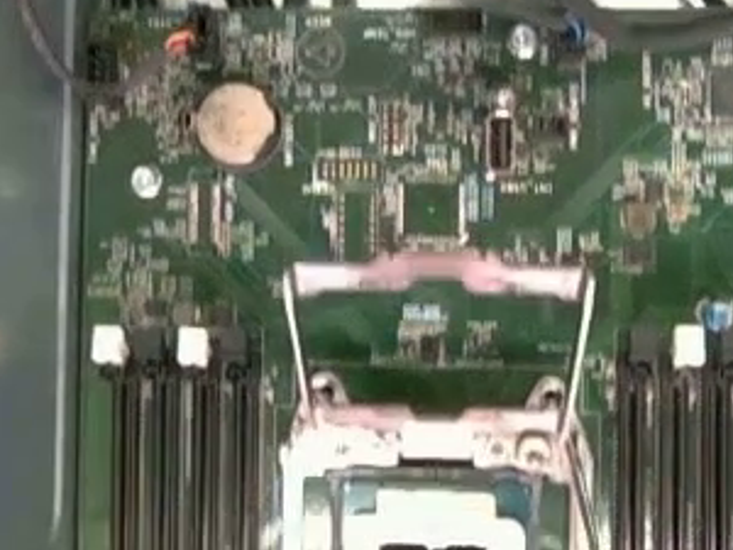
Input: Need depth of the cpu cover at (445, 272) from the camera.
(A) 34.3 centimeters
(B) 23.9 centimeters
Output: (B)
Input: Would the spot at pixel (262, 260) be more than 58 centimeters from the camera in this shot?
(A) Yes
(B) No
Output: (B)
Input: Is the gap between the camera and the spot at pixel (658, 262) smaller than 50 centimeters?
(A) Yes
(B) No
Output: (A)
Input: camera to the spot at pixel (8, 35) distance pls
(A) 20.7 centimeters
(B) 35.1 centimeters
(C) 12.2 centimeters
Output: (A)
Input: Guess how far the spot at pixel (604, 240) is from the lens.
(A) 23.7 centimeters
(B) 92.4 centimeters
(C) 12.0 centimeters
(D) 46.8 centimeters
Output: (A)
